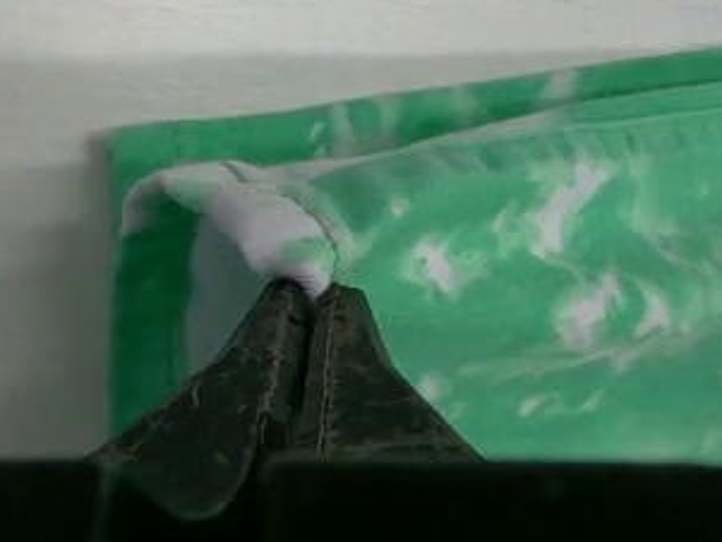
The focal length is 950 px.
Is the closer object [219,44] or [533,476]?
[533,476]

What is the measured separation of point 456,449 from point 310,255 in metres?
0.069

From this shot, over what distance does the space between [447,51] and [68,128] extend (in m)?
0.092

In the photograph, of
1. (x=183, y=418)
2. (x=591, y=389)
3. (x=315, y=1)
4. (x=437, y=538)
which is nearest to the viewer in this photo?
(x=437, y=538)

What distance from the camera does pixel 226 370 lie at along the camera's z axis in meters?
0.106

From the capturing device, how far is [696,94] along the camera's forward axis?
0.257 meters

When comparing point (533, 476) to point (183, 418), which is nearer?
point (533, 476)

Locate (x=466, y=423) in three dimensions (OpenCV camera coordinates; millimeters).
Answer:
(25, 37, 231)

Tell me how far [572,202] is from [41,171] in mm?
121

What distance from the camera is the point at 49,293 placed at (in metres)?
0.194

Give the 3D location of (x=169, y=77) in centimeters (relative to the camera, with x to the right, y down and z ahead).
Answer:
(-4.0, -4.0, 19.5)

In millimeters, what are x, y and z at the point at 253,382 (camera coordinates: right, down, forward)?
(-11, 12, 101)

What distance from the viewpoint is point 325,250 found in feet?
0.503

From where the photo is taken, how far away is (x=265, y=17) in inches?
7.94

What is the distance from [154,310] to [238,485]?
12.4 centimetres

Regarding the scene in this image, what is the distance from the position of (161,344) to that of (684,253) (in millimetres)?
140

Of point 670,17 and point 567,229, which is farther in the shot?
point 670,17

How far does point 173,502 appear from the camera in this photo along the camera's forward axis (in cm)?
6.8

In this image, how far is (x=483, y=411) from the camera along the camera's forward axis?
0.764ft

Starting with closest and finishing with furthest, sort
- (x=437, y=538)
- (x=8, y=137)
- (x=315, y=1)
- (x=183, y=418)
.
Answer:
1. (x=437, y=538)
2. (x=183, y=418)
3. (x=8, y=137)
4. (x=315, y=1)

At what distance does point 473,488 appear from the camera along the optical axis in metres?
0.034

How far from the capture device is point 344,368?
10.7 cm

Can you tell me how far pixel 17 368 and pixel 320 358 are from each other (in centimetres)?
10.8
